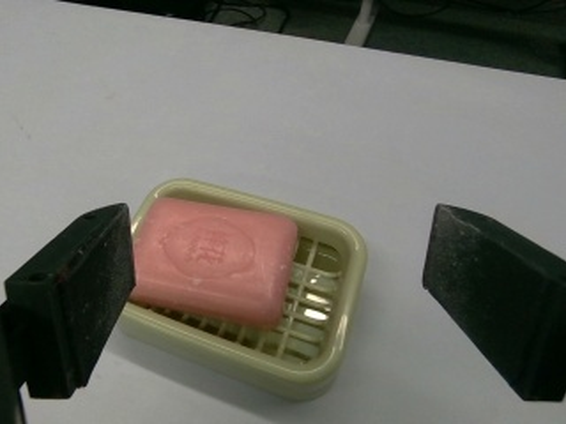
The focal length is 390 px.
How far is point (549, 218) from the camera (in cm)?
22.8
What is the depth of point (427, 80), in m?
0.304
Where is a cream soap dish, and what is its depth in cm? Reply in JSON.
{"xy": [333, 354], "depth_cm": 16.1}
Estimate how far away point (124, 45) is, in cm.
35.5
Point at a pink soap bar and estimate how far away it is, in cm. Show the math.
Location: (214, 260)
Endpoints: (200, 314), (223, 205)
Size in pixels = sqrt((223 - 200)^2 + (314 - 205)^2) = 111 px
Real size ≈ 5.3 cm
Depth = focal length * real size / size in pixels = 390 * 5.3 / 111 = 18.6 cm
